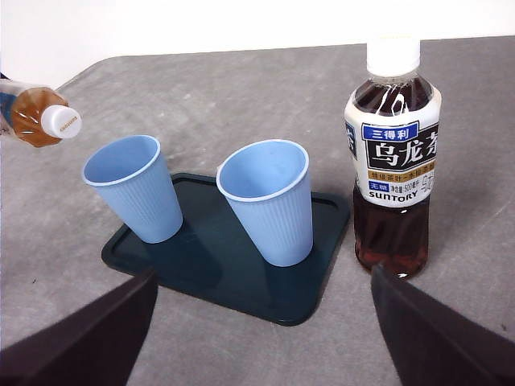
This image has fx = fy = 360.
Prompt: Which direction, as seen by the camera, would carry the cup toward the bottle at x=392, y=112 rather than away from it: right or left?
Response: Right

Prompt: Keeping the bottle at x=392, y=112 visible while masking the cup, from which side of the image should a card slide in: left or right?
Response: Left

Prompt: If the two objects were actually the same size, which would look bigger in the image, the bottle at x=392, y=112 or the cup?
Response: The bottle

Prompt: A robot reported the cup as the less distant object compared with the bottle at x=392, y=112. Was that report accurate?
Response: No

